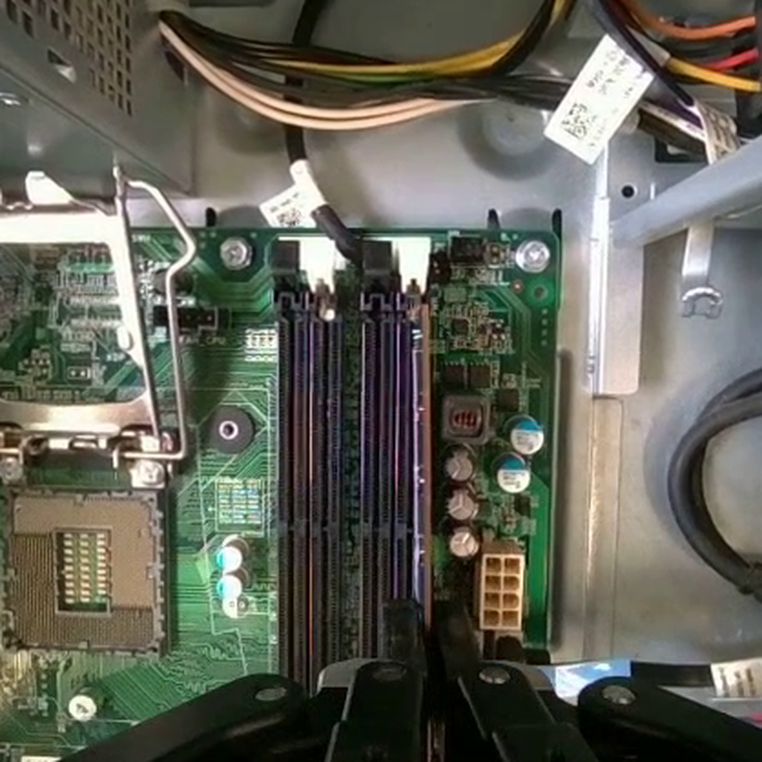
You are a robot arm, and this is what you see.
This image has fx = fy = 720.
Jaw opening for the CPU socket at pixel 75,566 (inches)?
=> 1.6 inches
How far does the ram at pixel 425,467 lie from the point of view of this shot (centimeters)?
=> 16.7 centimeters
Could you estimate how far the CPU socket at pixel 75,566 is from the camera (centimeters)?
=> 18.3 centimeters
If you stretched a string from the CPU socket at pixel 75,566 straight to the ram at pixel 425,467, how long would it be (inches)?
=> 3.7 inches
